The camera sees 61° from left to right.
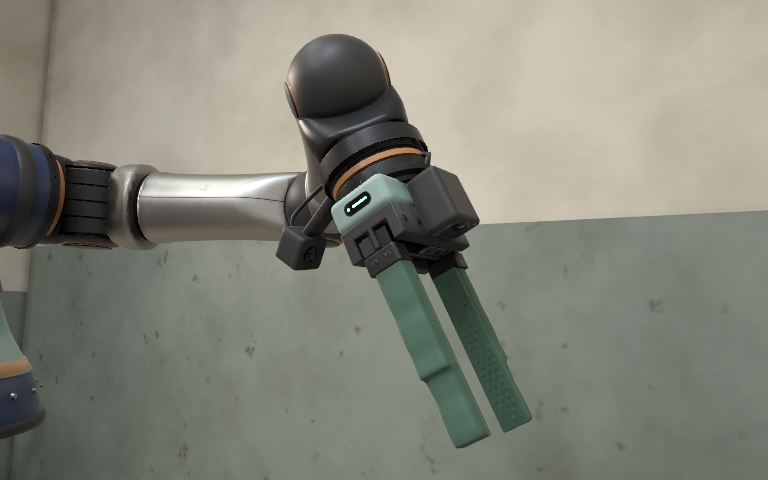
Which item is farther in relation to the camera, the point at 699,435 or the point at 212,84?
the point at 212,84

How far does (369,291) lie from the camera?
6.010 feet

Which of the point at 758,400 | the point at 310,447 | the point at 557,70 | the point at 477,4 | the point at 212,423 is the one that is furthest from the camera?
the point at 212,423

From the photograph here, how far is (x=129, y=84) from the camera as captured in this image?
2579 millimetres

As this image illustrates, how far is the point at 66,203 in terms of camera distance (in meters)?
0.725

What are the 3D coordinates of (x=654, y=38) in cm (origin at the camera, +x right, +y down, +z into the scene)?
(61.6, -45.9, 147.5)

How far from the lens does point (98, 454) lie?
7.981 ft

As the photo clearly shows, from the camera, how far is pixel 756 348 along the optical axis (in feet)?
4.261

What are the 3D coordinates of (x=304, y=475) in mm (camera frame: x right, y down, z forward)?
(-232, 687, 1889)

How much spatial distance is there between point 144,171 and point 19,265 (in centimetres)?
244.5

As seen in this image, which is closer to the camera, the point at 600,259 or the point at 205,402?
the point at 600,259

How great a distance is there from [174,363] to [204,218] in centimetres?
169.8

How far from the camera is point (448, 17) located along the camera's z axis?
1.787 metres

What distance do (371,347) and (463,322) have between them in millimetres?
1443

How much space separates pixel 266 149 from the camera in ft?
6.954

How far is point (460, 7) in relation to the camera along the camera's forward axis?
5.803 feet

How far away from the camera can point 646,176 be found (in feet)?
4.766

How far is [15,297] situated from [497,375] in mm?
2929

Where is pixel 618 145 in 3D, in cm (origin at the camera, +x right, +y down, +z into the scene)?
(54.1, -21.8, 149.4)

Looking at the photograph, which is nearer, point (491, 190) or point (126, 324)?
point (491, 190)

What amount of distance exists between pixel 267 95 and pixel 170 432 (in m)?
1.195

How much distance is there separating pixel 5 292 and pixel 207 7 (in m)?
1.494

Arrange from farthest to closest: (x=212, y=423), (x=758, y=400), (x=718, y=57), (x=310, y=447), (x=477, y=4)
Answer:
(x=212, y=423) > (x=310, y=447) > (x=477, y=4) > (x=718, y=57) > (x=758, y=400)
